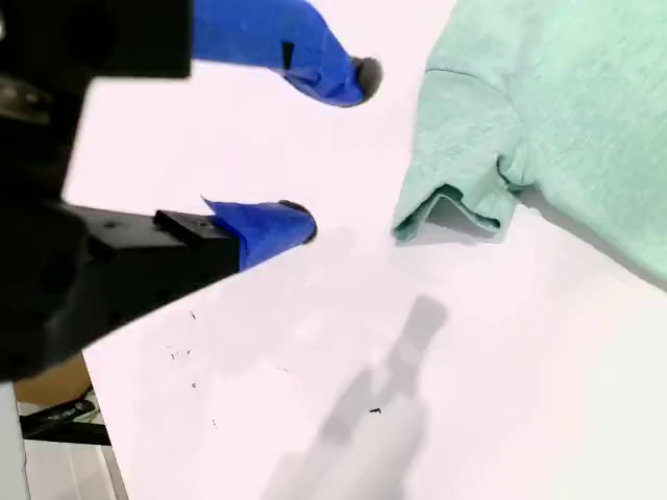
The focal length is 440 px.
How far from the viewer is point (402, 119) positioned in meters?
0.216

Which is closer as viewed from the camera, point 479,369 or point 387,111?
point 479,369

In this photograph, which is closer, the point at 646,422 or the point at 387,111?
the point at 646,422

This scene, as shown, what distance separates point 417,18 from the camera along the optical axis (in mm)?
229

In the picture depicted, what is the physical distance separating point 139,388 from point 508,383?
0.223 m

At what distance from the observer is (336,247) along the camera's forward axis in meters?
0.218

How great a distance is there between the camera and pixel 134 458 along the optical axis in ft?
0.847

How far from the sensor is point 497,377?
0.157 metres

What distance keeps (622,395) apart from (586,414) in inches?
0.48

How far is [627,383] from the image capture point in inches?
5.32

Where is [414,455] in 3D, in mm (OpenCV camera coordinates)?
(21, 86, 166)

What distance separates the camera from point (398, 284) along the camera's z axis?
191mm

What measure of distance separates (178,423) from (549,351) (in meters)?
0.197

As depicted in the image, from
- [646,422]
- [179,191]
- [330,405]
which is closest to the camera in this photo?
[646,422]

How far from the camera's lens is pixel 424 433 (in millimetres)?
165

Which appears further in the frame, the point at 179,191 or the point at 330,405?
the point at 179,191

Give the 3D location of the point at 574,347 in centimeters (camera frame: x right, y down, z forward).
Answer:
(7.0, 3.8, 14.6)

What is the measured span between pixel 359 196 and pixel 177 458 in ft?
0.580

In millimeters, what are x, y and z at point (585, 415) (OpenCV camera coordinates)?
(69, 58, 139)

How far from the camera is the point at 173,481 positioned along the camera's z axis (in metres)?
0.235

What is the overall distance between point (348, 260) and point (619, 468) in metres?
0.127

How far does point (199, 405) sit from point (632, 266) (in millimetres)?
213

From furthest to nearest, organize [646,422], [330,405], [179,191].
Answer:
[179,191] → [330,405] → [646,422]
